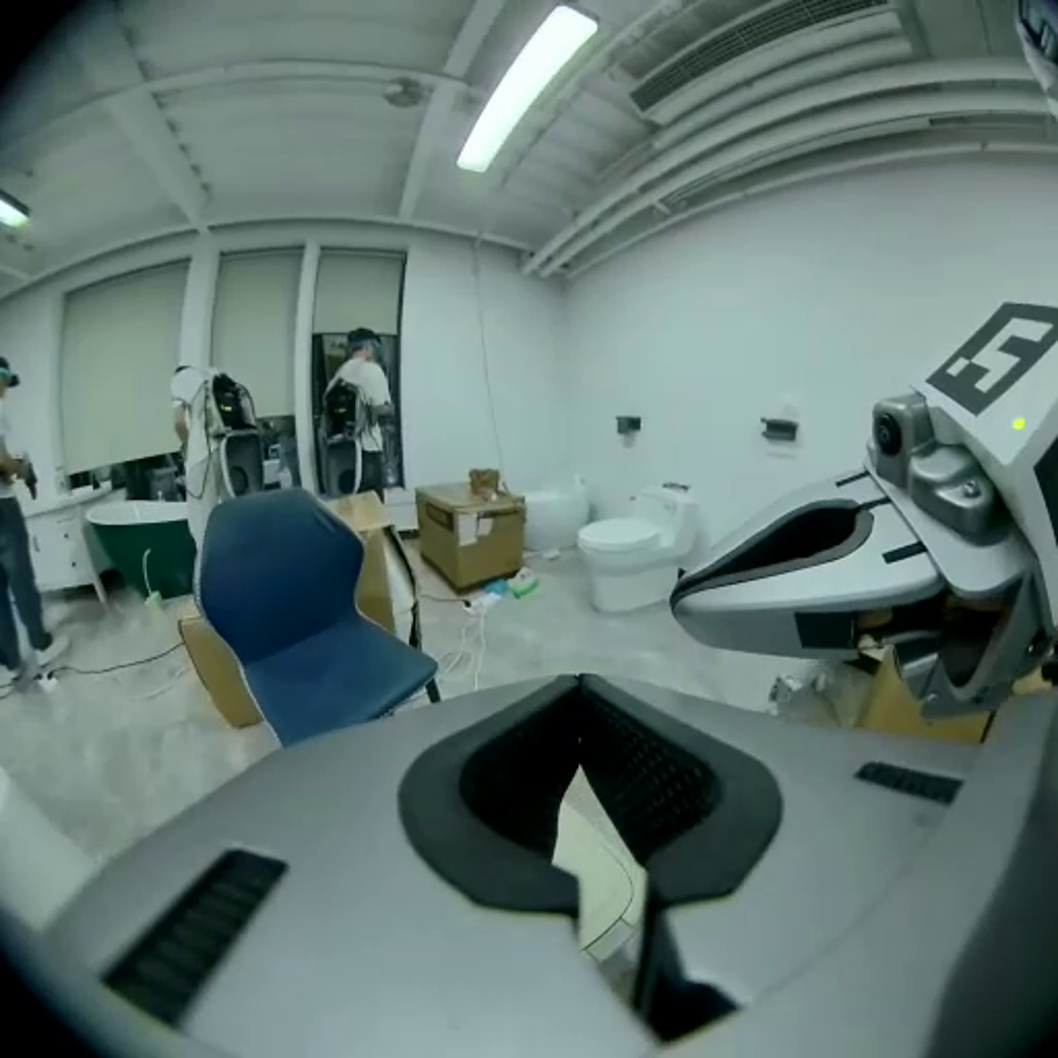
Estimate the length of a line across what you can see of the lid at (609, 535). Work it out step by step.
Real span ~ 43.7 cm
Opposite edges: (579, 535), (658, 535)
Apparent span = 658 - 579 = 79 px
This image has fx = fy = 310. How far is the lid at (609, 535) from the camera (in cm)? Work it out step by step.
Depth = focal length * real span / apparent span = 310 * 43.7 / 79 = 171.5 cm
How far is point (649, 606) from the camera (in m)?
1.856
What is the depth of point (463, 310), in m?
2.430
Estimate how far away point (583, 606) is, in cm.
182.9
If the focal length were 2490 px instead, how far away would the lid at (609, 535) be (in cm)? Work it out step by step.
Depth = focal length * real span / apparent span = 2490 * 43.7 / 79 = 1377.4 cm
